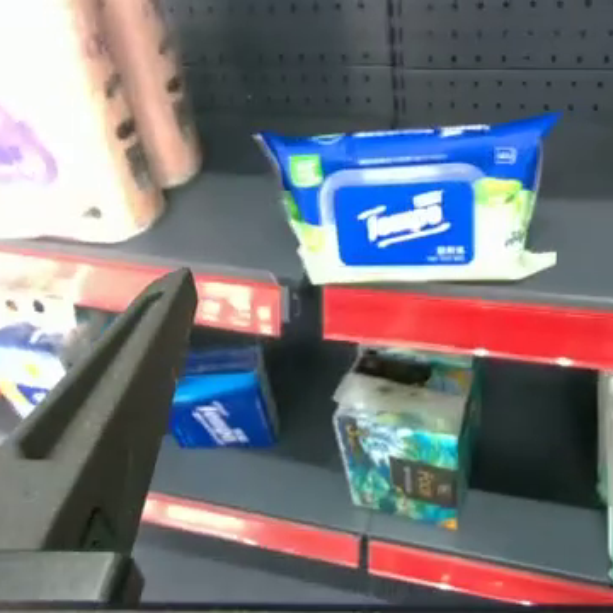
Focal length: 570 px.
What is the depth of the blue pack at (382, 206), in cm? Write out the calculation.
Physical size ≈ 17.1 cm
Opposite edges: (286, 213), (534, 197)
Size in pixels = √((534 - 286)² + (213 - 197)²) = 249 px
Distance = focal length × physical size / size in pixels = 570 × 17.1 / 249 = 39.1 cm
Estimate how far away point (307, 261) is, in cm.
41.7
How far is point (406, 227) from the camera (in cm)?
37.9
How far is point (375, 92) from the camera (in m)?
0.614
